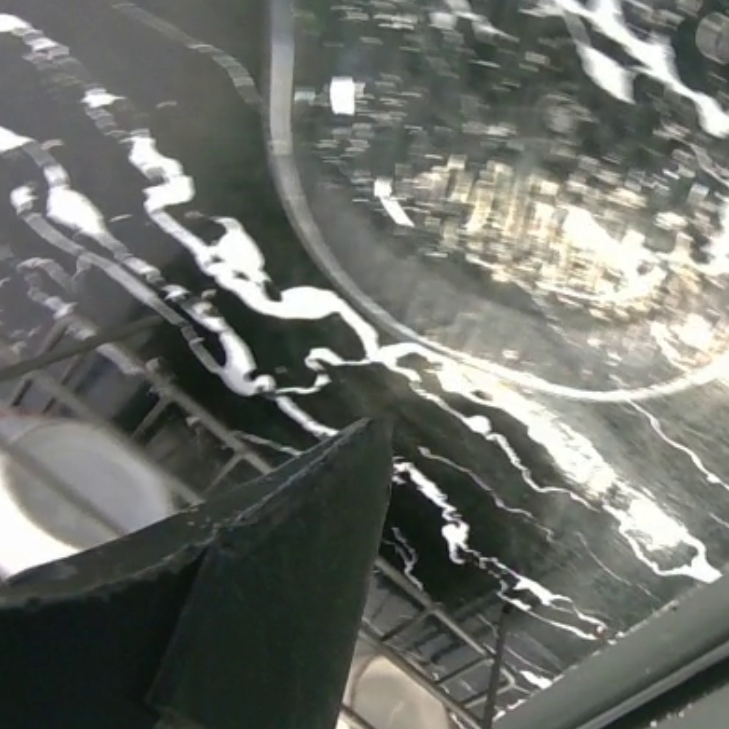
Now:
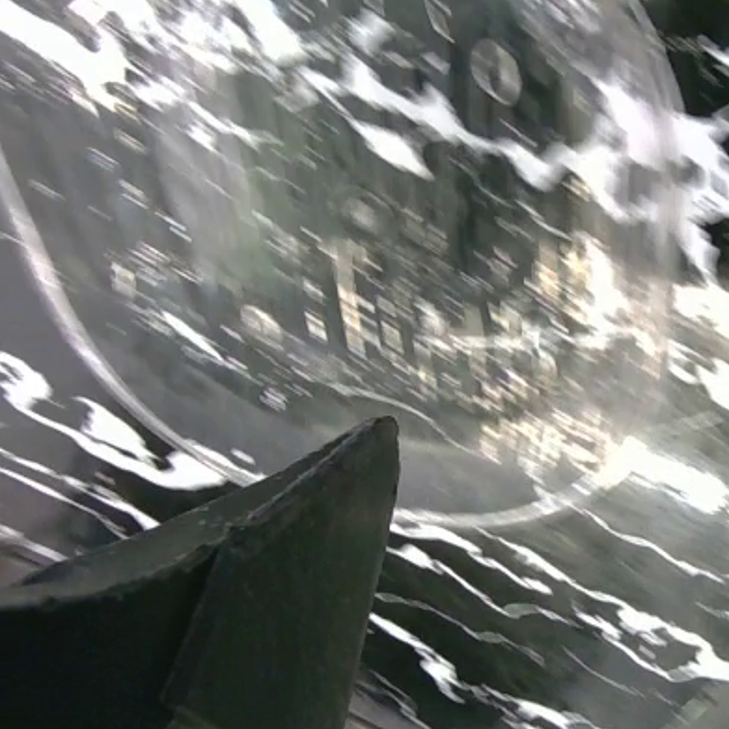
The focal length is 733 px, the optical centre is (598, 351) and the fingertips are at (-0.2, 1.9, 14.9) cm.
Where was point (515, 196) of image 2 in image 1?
[692, 138]
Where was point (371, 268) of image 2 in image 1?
[548, 164]
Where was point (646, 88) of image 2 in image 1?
out of view
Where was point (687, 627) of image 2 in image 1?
[691, 529]
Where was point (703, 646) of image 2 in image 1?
[699, 549]
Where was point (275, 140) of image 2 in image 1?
[511, 39]
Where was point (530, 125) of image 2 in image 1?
[727, 86]
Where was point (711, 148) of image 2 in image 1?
out of view
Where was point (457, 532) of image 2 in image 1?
[524, 406]
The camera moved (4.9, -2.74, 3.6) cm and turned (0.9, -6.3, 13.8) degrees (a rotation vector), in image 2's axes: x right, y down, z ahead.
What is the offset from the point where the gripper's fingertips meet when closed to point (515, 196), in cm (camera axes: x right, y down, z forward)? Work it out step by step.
In image 1: (692, 138)
Lens distortion: small
Without the rotation = (692, 138) rotated by (-0.9, 6.3, -13.8) degrees = (721, 121)
Shift in x = 721 - 515 = 206 px
Pixels from centre = 721 - 598 = 123 px
Depth = (focal length * move right - pixels from centre * move ahead) / shift = (733 * 4.9 - 123 * 3.6) / 206 = (3591.7 - 442.8) / 206 = 3148.9 / 206 = 15.3 cm
Right of the camera = (x - centre x) * depth / focal length = (515 - 598) * 15.3 / 733 = -1.7 cm
Down from the camera = (y - centre y) * depth / focal length = (196 - 351) * 15.3 / 733 = -3.2 cm
From the fingertips = (right, down, depth) - fingertips = (-1.7, -3.2, 15.3) - (-0.2, 1.9, 14.9) = (-1.5, -5.1, 0.4) cm
Between the fingers? no
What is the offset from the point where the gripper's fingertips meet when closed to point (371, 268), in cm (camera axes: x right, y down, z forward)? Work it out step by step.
In image 1: (548, 164)
Lens distortion: small
Without the rotation = (548, 164) rotated by (-0.9, 6.3, -13.8) degrees = (587, 185)
Shift in x = 587 - 371 = 216 px
Pixels from centre = 587 - 598 = -11 px
Depth = (focal length * move right - pixels from centre * move ahead) / shift = (733 * 4.9 - (-11) * 3.6) / 216 = (3591.7 - (-39.6)) / 216 = 3631.3 / 216 = 16.8 cm
Right of the camera = (x - centre x) * depth / focal length = (371 - 598) * 16.8 / 733 = -5.2 cm
Down from the camera = (y - centre y) * depth / focal length = (268 - 351) * 16.8 / 733 = -1.9 cm
From the fingertips = (right, down, depth) - fingertips = (-5.2, -1.9, 16.8) - (-0.2, 1.9, 14.9) = (-5.0, -3.8, 1.9) cm
Between the fingers? no
